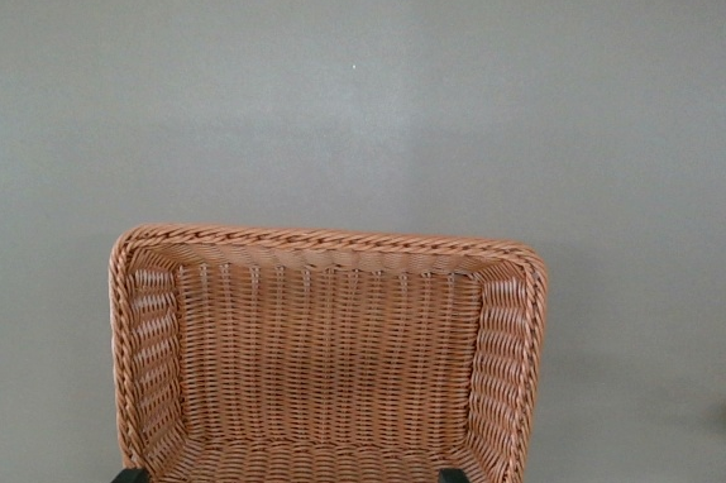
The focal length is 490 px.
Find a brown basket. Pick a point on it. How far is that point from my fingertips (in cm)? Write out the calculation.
Where the fingertips would meet: at (294, 479), depth ≈ 16.4 cm
Brown basket: at (305, 369), depth ≈ 45.9 cm
Forward = object depth - fingertip depth = 45.9 - 16.4 = 29.5 cm
Right of the fingertips ≈ -0.8 cm
Down from the fingertips ≈ 0.9 cm
Straight-line distance = √(forward² + right² + down²) = √(29.5² + (-0.8)² + 0.9²) = 29.5 cm
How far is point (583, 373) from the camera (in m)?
0.46
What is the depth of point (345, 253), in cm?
39.8
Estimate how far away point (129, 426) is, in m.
0.41
